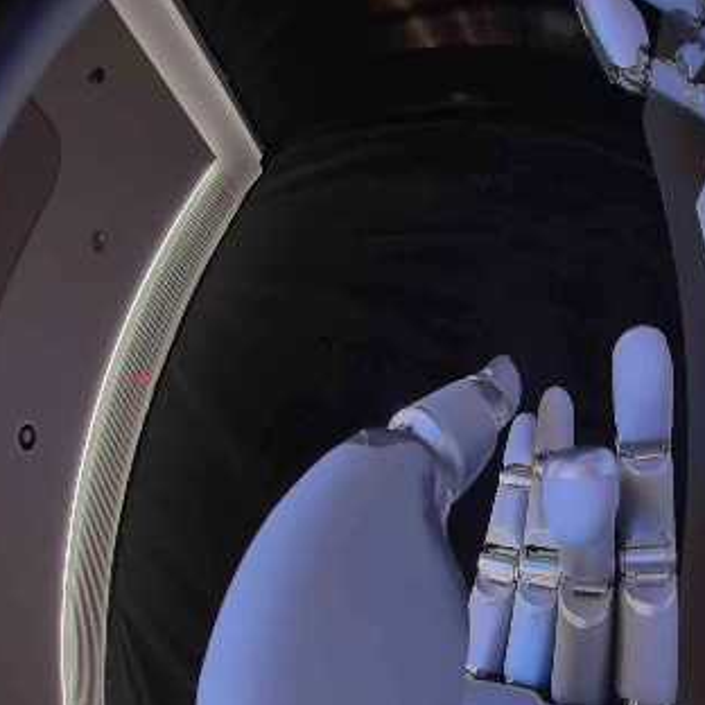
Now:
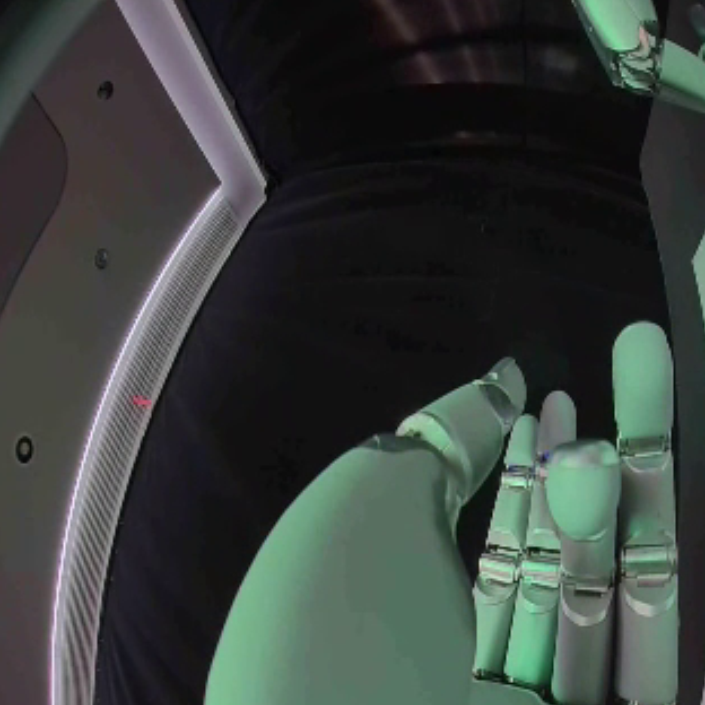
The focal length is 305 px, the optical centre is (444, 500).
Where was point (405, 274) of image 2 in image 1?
[407, 234]
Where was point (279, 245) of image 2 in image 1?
[276, 214]
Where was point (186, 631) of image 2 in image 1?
[195, 602]
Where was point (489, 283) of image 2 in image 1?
[491, 240]
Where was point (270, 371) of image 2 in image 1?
[272, 338]
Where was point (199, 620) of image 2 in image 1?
[208, 589]
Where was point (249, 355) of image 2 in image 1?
[251, 324]
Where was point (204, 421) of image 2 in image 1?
[207, 393]
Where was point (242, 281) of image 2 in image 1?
[241, 253]
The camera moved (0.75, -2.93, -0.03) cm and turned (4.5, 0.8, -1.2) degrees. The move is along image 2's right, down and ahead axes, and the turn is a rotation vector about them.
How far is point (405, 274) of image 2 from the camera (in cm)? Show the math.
Match in image 1: (407, 234)
Lens distortion: too large to triangulate
Estimated depth ≈ 80.6 cm
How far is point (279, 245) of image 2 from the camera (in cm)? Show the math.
Match in image 1: (276, 214)
Lens distortion: too large to triangulate
Estimated depth ≈ 104.6 cm
